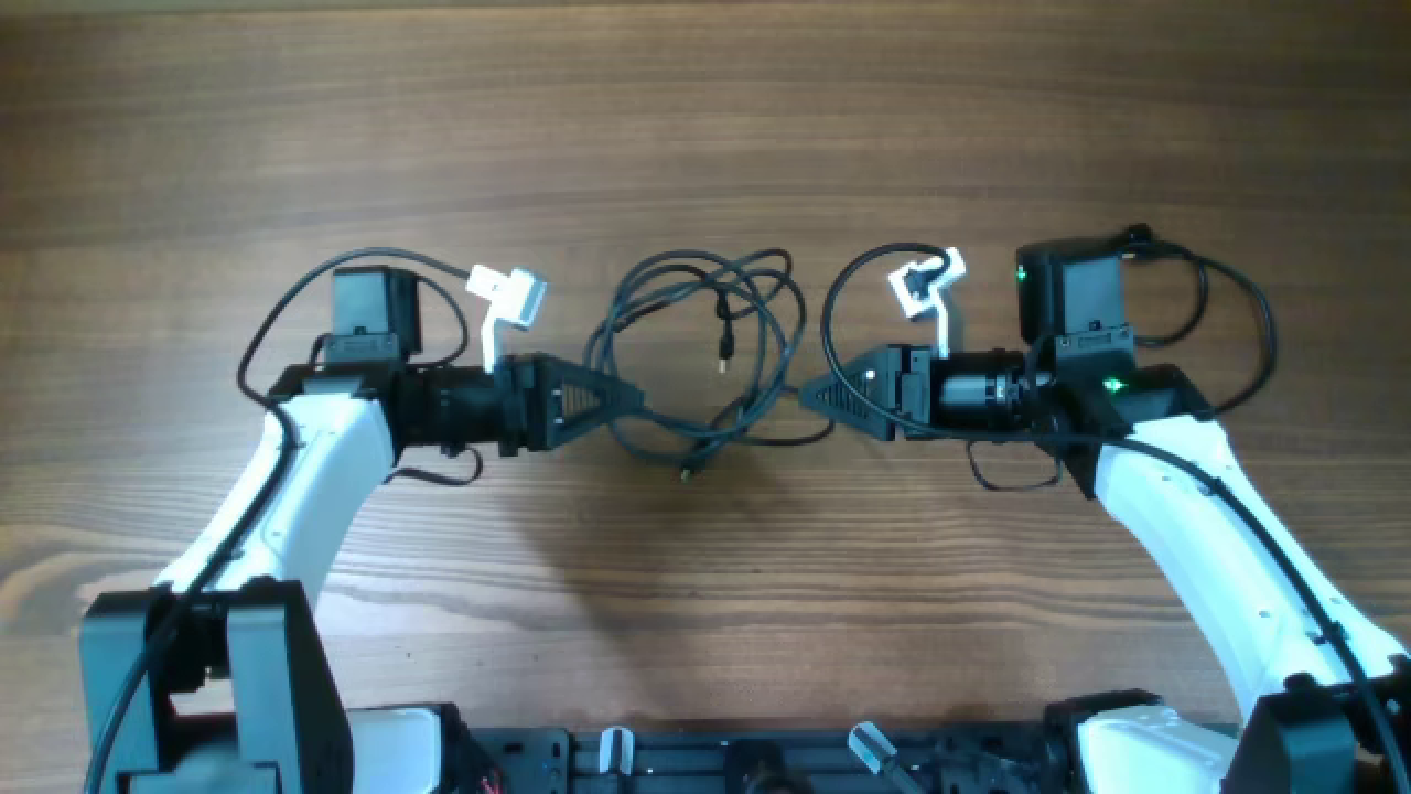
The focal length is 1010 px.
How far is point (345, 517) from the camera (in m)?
0.555
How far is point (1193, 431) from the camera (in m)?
0.555
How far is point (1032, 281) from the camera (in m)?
0.650
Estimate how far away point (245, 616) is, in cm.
42.8
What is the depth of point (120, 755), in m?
0.429
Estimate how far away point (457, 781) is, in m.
0.713
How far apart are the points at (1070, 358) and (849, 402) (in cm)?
19.3
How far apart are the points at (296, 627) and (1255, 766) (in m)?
0.417
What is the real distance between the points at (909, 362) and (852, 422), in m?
0.057
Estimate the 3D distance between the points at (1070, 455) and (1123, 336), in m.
0.090
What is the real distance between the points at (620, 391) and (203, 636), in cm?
34.0
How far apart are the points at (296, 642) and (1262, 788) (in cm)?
41.8
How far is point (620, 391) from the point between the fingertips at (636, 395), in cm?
1.4
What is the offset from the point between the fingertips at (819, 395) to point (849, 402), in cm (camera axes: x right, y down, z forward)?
2.6, 0.5, 2.1
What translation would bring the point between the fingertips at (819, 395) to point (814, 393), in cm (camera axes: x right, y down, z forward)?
-0.7, -0.2, -3.6
